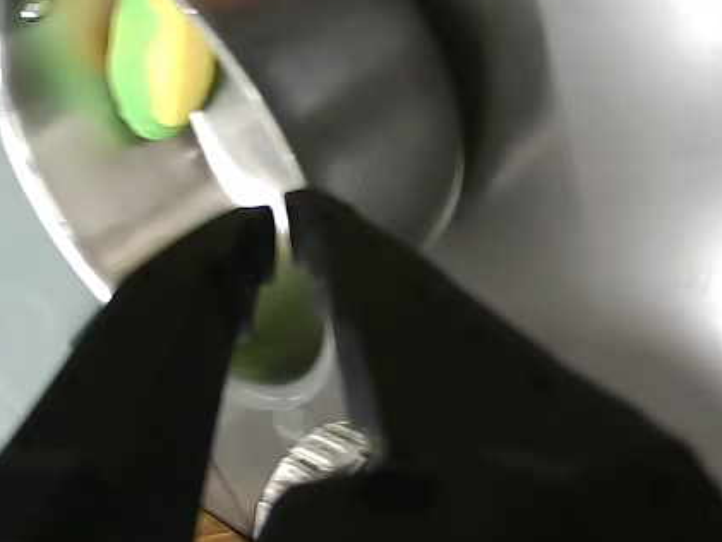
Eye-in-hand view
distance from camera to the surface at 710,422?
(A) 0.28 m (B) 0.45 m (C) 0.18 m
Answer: A
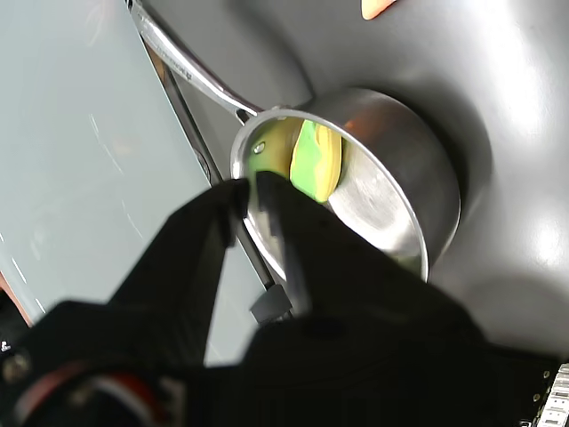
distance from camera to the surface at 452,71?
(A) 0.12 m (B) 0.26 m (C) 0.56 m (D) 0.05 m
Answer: B
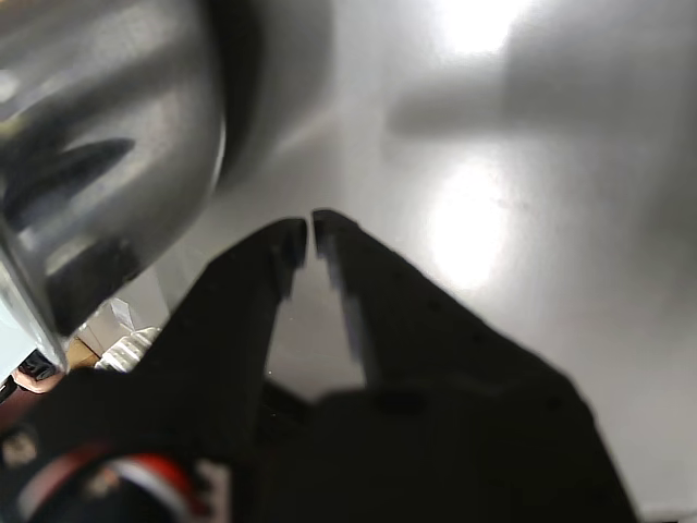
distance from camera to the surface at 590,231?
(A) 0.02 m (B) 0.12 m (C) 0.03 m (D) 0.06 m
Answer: B
